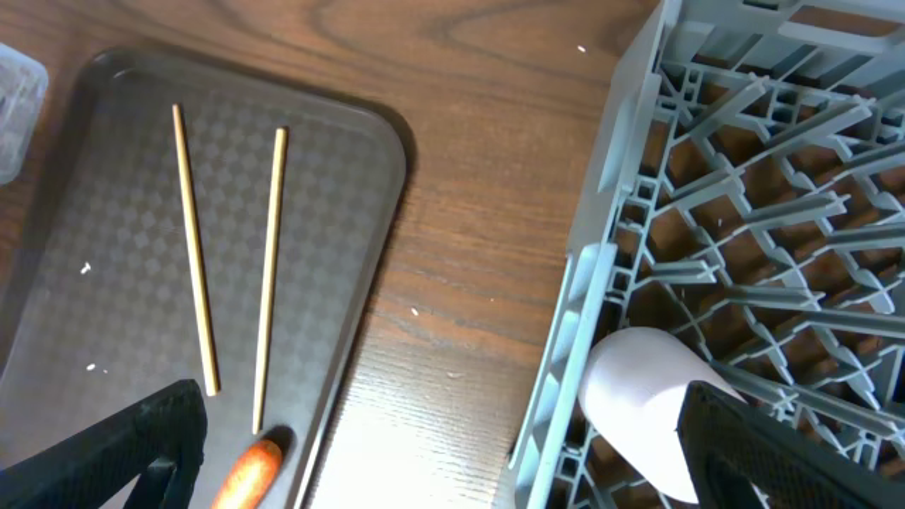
> Is the black tray near (105,317) neither right of the centre nor in the exact middle of the photo?
A. yes
B. no
A
> Would the black tray near (105,317) mostly fit inside a crop of the image's left half?
A. no
B. yes
B
